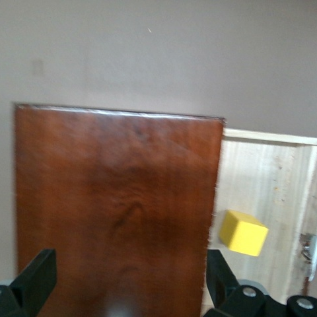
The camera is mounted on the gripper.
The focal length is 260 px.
right of the claw: the box at <113, 199>? Reply YES or NO.

NO

Do you know how far the fingertips are from the drawer at <279, 179> (inches)? Round it. Number only.

14

Along the gripper's pointing direction, how far is the fingertip plane from the block at <243, 232> (inches)? Round it. Number only.

8

Depth to the box at <113, 199>, please. (in inches) Round it. Number only.

13

Tell me the sideways distance I'd have to cover to line up with the block at <243, 232>. (in inches) Round it. Number only. Use signs: + is left.

-6

